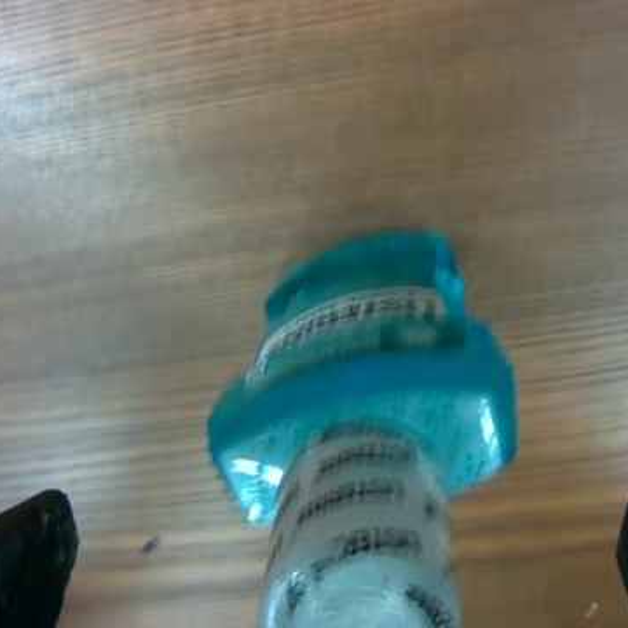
What is the lateral distance, with direction, from the gripper tips to the mouthwash bottle?
right 0.003 metres
Quick check: fingertips to the mouthwash bottle, along the approach axis, how far?
0.029 metres
